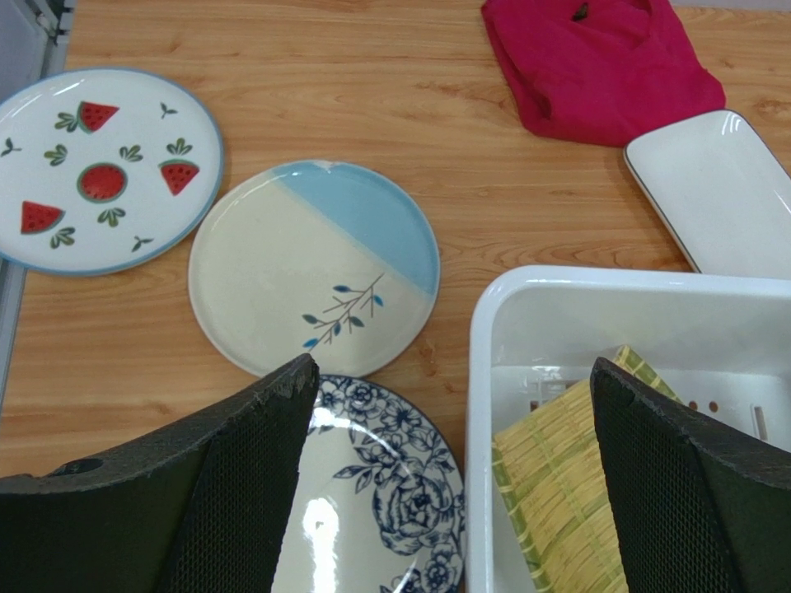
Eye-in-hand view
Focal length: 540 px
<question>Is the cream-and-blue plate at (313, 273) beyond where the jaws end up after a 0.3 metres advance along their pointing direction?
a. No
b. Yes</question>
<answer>a</answer>
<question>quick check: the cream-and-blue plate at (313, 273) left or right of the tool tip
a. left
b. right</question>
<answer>a</answer>
